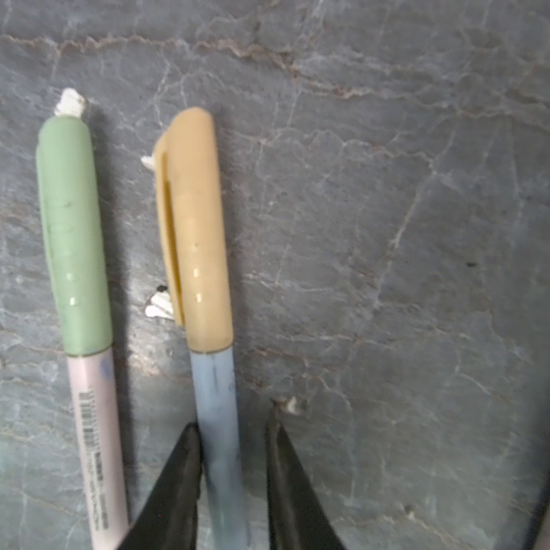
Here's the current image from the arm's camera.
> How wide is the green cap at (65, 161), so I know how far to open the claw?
0.6 inches
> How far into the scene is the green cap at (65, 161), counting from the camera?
3.1 inches
